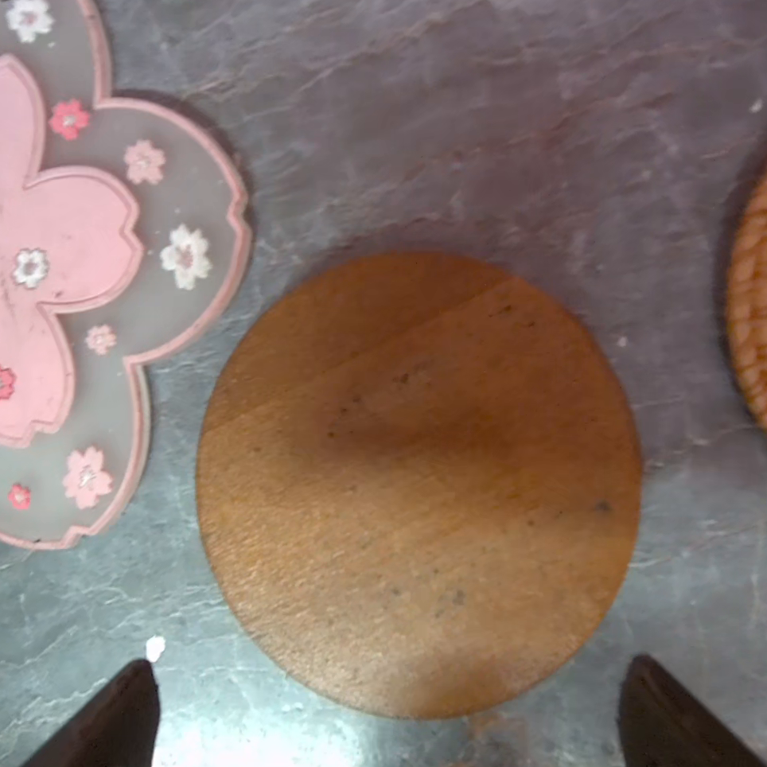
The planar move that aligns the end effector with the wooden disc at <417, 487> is 1 cm to the right and 1 cm up.
